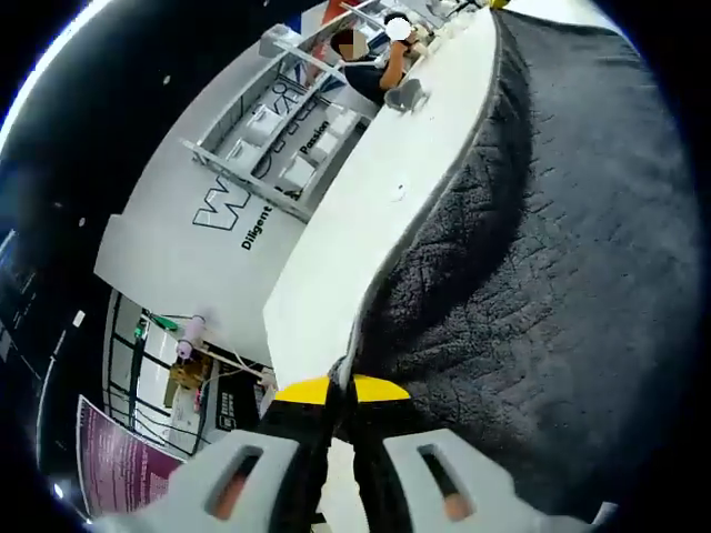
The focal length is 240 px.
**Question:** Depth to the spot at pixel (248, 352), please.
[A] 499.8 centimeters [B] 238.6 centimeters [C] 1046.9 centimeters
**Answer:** B

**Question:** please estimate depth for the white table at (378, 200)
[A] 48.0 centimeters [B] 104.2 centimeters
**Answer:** A

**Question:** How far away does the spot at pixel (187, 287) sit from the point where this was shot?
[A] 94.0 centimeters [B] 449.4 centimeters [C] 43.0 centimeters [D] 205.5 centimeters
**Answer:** D

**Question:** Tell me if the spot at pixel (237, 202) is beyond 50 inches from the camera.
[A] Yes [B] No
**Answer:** A

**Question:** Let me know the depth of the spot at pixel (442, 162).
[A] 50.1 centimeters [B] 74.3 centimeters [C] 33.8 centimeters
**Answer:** C

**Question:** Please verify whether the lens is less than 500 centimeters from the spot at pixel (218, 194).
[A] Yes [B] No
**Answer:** A

